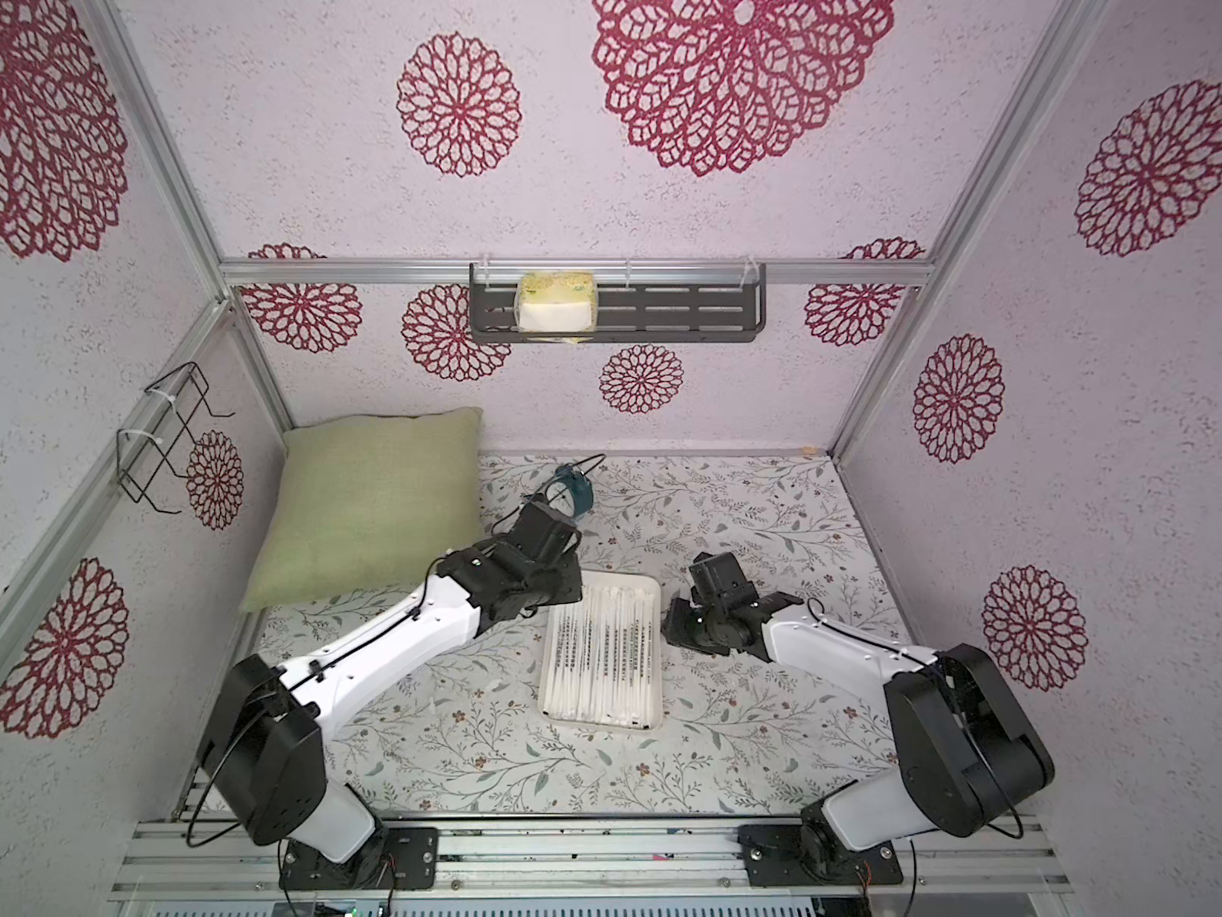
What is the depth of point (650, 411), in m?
1.219
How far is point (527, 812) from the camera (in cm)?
79.9
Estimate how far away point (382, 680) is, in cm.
49.6
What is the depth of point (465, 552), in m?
0.599
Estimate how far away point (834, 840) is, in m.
0.651
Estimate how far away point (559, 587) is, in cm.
72.6
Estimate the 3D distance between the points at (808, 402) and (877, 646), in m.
0.795
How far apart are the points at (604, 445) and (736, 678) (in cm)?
57.7
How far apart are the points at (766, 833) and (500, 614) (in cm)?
51.7
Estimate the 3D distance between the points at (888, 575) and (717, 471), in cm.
38.1
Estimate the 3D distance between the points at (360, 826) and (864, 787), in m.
0.539
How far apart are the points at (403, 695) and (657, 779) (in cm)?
40.8
